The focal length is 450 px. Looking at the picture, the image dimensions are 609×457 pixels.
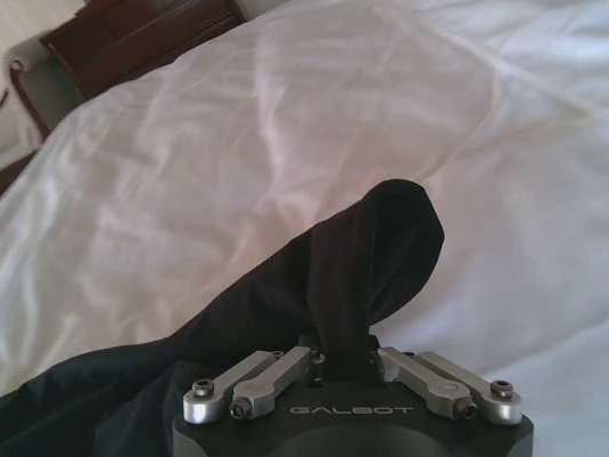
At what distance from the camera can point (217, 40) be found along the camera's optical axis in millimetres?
1341

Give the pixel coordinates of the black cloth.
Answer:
(354, 272)

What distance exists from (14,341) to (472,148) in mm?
539

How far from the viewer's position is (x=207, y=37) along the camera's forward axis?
9.279ft

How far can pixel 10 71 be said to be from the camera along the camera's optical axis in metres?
2.57

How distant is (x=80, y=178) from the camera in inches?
33.35

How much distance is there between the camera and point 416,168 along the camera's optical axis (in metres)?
0.42

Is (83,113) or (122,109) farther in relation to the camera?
(83,113)

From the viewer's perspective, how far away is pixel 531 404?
219 mm

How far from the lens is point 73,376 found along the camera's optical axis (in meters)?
0.35

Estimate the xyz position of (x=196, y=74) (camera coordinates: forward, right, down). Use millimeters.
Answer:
(1101, -263, -375)

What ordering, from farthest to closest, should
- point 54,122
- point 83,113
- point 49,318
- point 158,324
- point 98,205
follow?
1. point 54,122
2. point 83,113
3. point 98,205
4. point 49,318
5. point 158,324

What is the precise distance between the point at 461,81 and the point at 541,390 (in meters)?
0.38

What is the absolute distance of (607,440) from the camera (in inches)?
7.81

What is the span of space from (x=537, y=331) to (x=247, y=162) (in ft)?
1.43

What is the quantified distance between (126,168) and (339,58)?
414 mm

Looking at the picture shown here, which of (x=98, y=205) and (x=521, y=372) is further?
(x=98, y=205)

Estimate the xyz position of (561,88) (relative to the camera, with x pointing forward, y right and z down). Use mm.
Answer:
(384, 224, -122)
